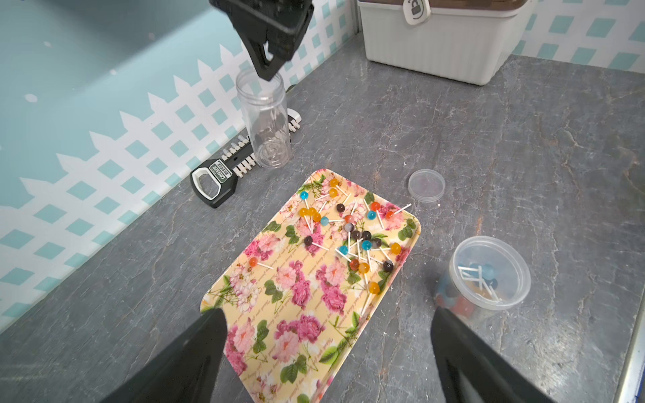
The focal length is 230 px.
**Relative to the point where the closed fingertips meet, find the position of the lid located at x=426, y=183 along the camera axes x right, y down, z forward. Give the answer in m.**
(0.167, -0.068, 0.277)

